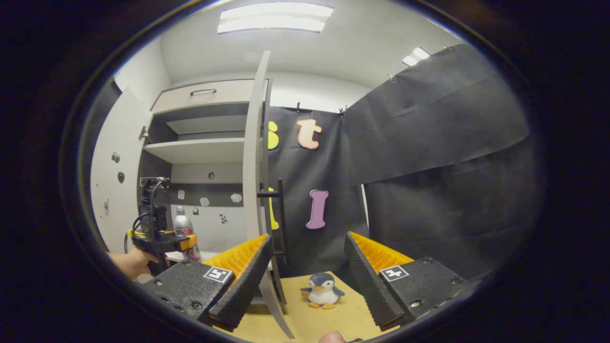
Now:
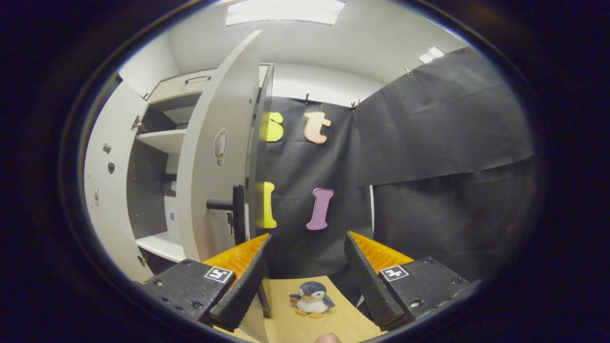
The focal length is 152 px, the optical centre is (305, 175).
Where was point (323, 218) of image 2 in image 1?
[321, 218]
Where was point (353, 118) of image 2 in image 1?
[342, 124]
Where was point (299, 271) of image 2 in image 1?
[304, 269]
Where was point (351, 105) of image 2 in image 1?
[339, 111]
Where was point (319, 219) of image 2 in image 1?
[317, 219]
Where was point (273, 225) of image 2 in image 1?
[276, 226]
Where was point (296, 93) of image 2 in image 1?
[288, 102]
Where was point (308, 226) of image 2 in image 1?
[307, 225]
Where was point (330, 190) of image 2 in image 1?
[325, 191]
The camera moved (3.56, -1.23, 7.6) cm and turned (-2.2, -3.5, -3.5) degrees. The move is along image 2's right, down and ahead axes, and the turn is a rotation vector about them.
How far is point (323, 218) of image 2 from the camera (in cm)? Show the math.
Same point in image 1: (321, 218)
Lens distortion: too large to triangulate
Depth ≈ 89.3 cm
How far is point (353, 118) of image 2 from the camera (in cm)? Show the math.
Same point in image 1: (342, 124)
Lens distortion: too large to triangulate
Depth ≈ 104.3 cm
